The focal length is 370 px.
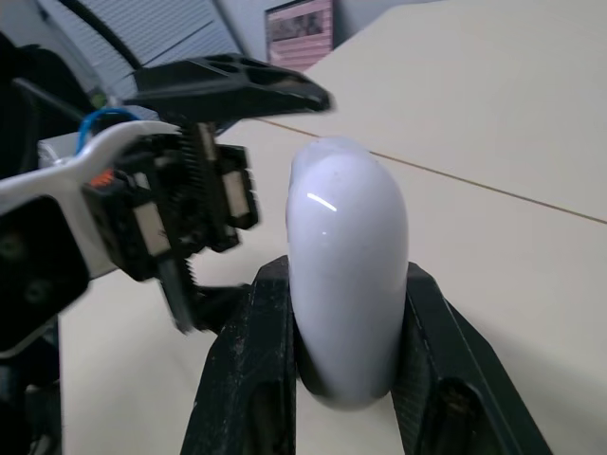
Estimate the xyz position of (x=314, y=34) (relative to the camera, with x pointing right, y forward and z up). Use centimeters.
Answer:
(2.3, 89.5, 47.2)

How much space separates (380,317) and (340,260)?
0.013 meters

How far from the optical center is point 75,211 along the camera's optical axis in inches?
5.49

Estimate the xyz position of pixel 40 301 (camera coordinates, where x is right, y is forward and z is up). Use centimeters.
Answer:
(-9.6, 13.3, -2.7)

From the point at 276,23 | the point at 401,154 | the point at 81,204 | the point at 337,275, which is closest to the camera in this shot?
the point at 337,275

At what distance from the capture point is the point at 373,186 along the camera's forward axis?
6.2cm

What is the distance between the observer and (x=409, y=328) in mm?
68

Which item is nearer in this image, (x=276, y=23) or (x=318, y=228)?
(x=318, y=228)

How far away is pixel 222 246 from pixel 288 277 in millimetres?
88

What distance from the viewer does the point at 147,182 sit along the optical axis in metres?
0.135

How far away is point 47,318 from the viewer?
136mm

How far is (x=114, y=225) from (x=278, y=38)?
37.78 inches

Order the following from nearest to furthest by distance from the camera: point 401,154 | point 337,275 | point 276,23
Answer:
point 337,275 < point 401,154 < point 276,23

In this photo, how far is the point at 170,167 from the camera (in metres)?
0.144

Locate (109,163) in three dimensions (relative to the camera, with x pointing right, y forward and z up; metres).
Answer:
(-0.076, 0.143, 0.025)

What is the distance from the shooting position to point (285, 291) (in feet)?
0.233

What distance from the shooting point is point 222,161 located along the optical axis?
150 mm

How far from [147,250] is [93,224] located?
0.083ft

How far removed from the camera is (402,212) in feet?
0.213

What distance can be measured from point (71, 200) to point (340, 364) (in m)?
0.124

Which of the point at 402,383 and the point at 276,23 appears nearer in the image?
the point at 402,383

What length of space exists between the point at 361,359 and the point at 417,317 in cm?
1.3

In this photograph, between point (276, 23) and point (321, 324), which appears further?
point (276, 23)
